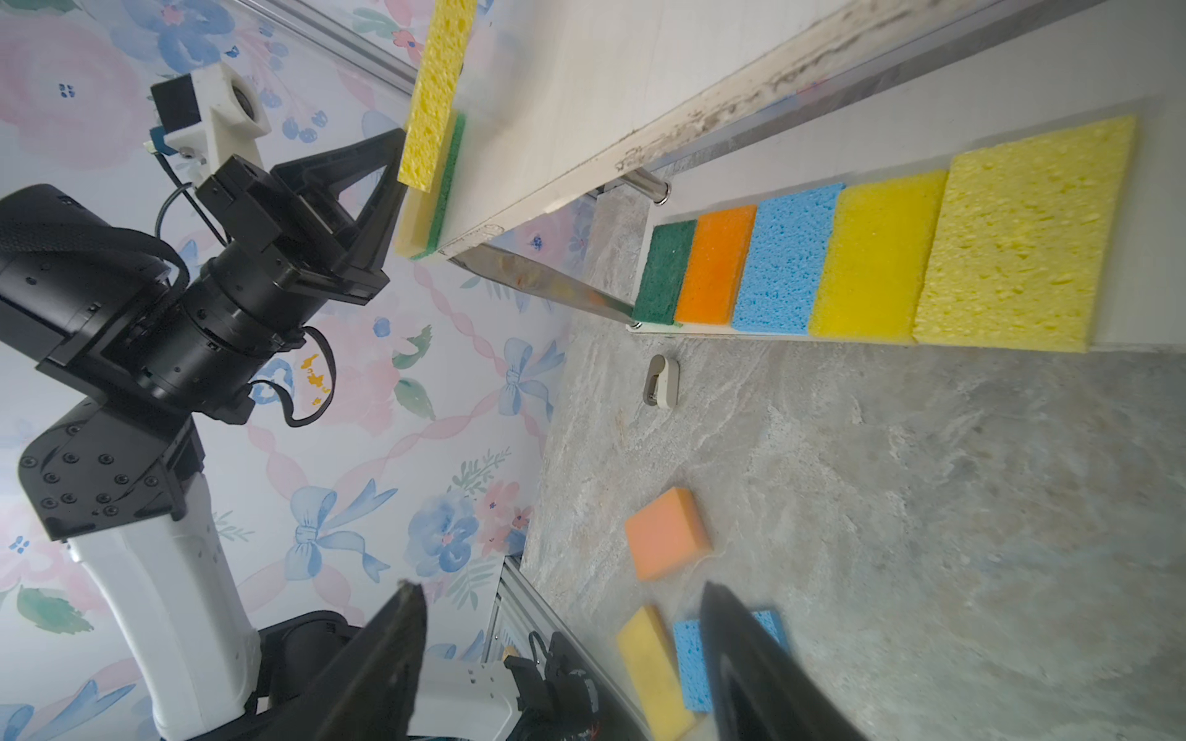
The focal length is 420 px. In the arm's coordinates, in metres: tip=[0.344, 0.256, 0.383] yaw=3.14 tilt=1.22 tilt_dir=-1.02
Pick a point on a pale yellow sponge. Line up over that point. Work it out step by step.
Pale yellow sponge: at (1023, 230)
Where the gripper would land: (993, 590)
Gap right in the image ≈ 0.096 m
Gap up in the image ≈ 0.182 m
Image right, in the arm's axes = (cos(yaw), sin(yaw)) = (cos(3.14), sin(3.14)) = (-1.000, 0.002)
Image up, in the arm's axes = (-sin(yaw), cos(yaw)) = (-0.002, -1.000)
Move = gap right × image right + gap up × image up = 0.096 × (-1.000, 0.002) + 0.182 × (-0.002, -1.000) = (-0.096, -0.182) m
Goal = tip + move = (0.344, 0.256) + (-0.096, -0.182) = (0.248, 0.074) m
Length of the move = √((-0.096)² + (-0.182)²) = 0.206 m
Already lined up (within 0.02 m)? 0.206 ≥ 0.02, so no
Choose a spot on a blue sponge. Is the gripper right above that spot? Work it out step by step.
Blue sponge: at (792, 225)
Where the gripper would land: (993, 590)
Gap right in the image ≈ -0.020 m
Gap up in the image ≈ 0.279 m
Image right, in the arm's axes = (cos(yaw), sin(yaw)) = (cos(3.14), sin(3.14)) = (-1.000, 0.002)
Image up, in the arm's axes = (-sin(yaw), cos(yaw)) = (-0.002, -1.000)
Move = gap right × image right + gap up × image up = -0.020 × (-1.000, 0.002) + 0.279 × (-0.002, -1.000) = (0.019, -0.279) m
Goal = tip + move = (0.344, 0.256) + (0.019, -0.279) = (0.363, -0.023) m
Length of the move = √(0.019² + (-0.279)²) = 0.280 m
Lined up (within 0.02 m)? 0.280 ≥ 0.02, so no
